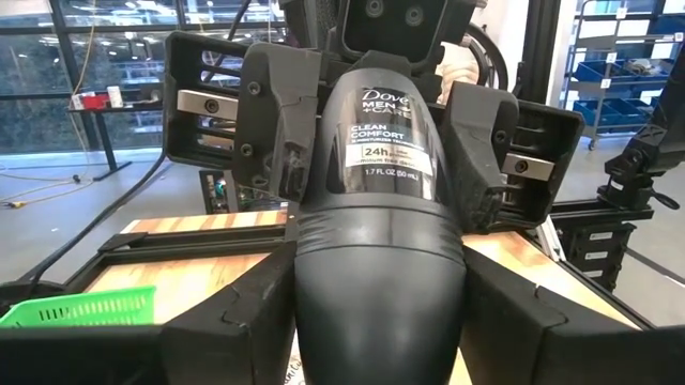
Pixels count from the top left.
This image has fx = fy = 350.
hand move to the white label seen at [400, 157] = Right by 5 mm, up by 33 mm, back by 6 mm.
